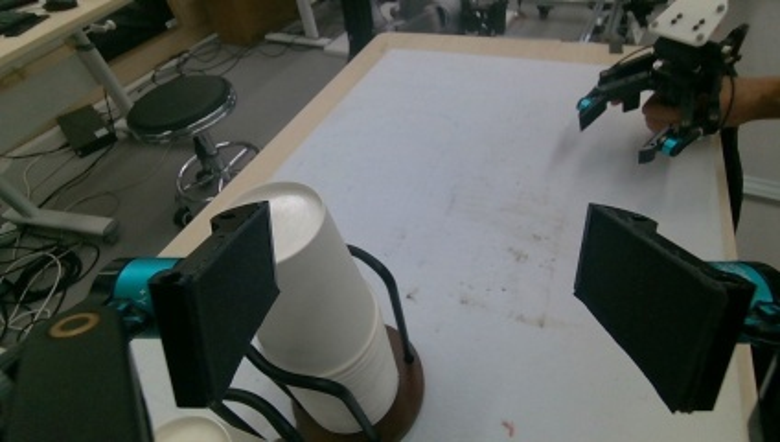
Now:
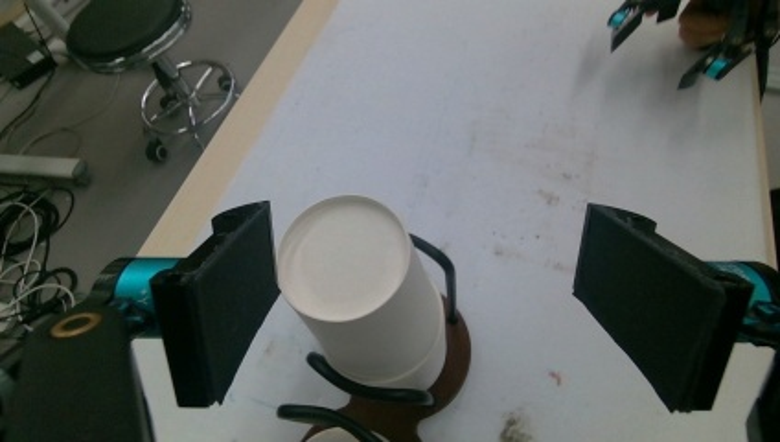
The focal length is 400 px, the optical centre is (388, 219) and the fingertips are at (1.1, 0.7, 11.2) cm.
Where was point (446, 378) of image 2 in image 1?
[394, 418]
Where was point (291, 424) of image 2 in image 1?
out of view
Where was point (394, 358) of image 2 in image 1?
[326, 351]
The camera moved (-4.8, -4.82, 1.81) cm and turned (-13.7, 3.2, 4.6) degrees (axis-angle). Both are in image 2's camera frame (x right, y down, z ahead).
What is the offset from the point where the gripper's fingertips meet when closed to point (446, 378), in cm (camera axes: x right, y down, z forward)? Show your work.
Match in image 1: (394, 418)
Lens distortion: small
With the camera's turn undone = (394, 418) rotated by (13.7, -3.2, -4.6) degrees = (383, 309)
Disparity in y = 309 − 378 = -69 px
Pixels from centre = 309 − 219 = 90 px
Depth = (focal length × move down − pixels from centre × move ahead) / disparity = (400 × (-4.82) − 90 × 1.81) / (-69) = (-1928 − 162.9) / (-69) = -2090.9 / (-69) = 30.3 cm
Right of the camera = (x − centre x) × depth / focal length = (446 − 388) × 30.3 / 400 = 4.4 cm
Down from the camera = (y − centre y) × depth / focal length = (378 − 219) × 30.3 / 400 = 12.0 cm
Offset = (right, down, depth) − fingertips = (4.4, 12.0, 30.3) − (1.1, 0.7, 11.2) = (3.3, 11.3, 19.1) cm
Between the fingers? no
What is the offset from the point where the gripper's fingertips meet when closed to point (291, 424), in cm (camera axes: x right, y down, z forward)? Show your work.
Match in image 1: out of view, so can't triangulate
Depth by eye ≈ 30.8 cm
Right of the camera = (x − centre x) × depth / focal length = (291 − 388) × 30.8 / 400 = -7.5 cm
Down from the camera = (y − centre y) × depth / focal length = (424 − 219) × 30.8 / 400 = 15.8 cm
Offset = (right, down, depth) − fingertips = (-7.5, 15.8, 30.8) − (1.1, 0.7, 11.2) = (-8.6, 15.1, 19.6) cm
Between the fingers? no
